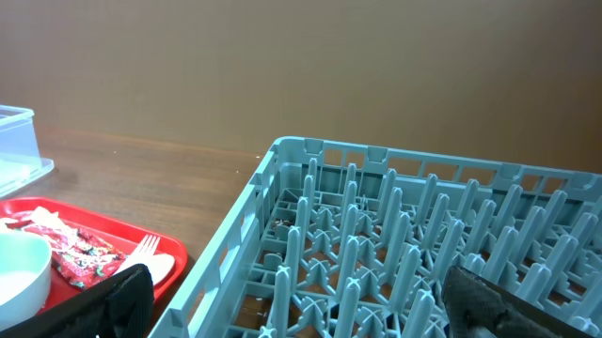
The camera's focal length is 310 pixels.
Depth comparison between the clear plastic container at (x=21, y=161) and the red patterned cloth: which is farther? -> The clear plastic container is the more distant one.
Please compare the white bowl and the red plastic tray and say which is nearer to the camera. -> Pretty sure it's the white bowl.
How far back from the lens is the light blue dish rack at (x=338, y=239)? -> 0.390 m from the camera.
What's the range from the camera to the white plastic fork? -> Roughly 0.353 m.
